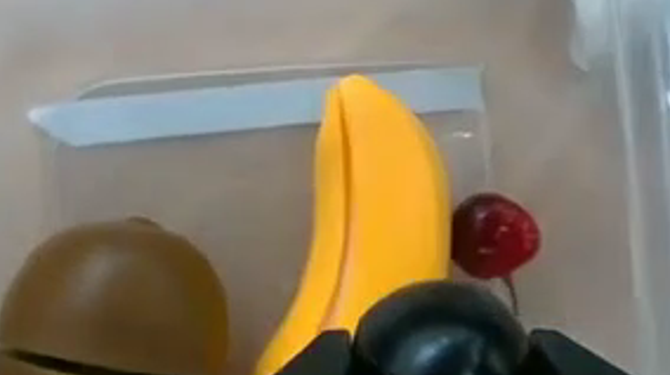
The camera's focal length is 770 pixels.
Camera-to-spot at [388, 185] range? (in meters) 0.178 m.
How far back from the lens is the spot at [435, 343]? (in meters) 0.094 m.
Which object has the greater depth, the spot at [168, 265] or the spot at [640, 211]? The spot at [640, 211].
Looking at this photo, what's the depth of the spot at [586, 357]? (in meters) 0.093 m.
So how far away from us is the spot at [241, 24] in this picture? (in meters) 0.219 m.
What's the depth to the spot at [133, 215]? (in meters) 0.212 m.
